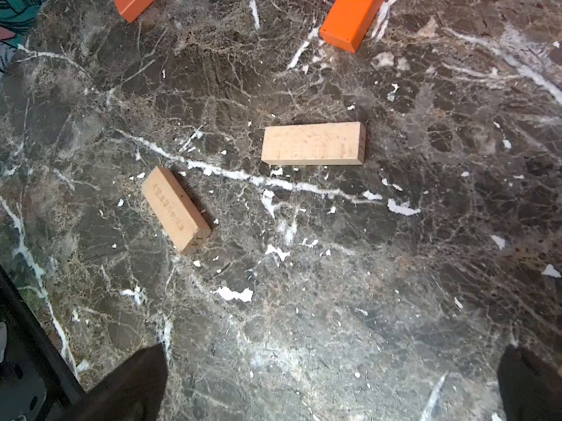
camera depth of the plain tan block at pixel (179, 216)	27.0 centimeters
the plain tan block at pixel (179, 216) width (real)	3.0 centimeters
